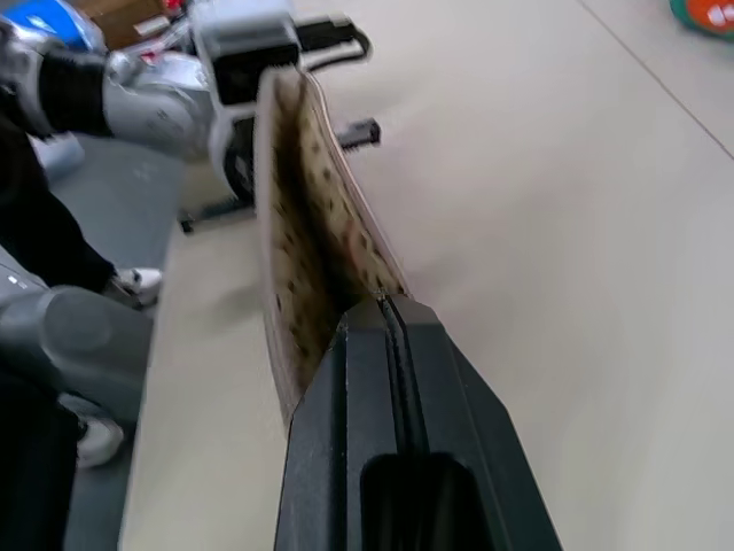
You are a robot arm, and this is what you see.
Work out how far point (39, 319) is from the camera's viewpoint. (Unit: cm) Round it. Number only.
36

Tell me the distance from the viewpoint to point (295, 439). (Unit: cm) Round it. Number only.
6

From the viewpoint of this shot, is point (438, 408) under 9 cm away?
yes

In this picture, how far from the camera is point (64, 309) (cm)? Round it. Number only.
38

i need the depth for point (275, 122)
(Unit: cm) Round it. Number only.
15

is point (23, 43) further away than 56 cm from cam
no

